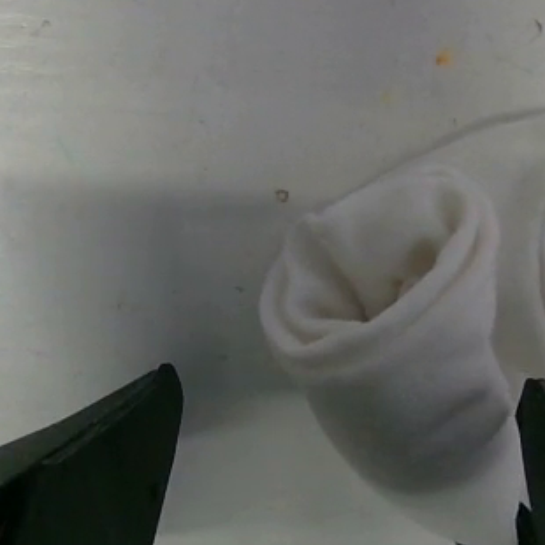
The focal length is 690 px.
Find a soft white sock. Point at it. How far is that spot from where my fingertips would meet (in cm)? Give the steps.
Where the fingertips would meet: at (349, 390), depth ≈ 14.9 cm
Soft white sock: at (377, 305), depth ≈ 15.4 cm
Ahead = object depth − fingertip depth = 15.4 − 14.9 = 0.5 cm
Right of the fingertips ≈ 0.6 cm
Down from the fingertips ≈ -1.8 cm
Straight-line distance = √(ahead² + right² + down²) = √(0.5² + 0.6² + (-1.8)²) = 2.0 cm
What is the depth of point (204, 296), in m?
0.149
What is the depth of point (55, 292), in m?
0.139
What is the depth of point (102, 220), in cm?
13.5
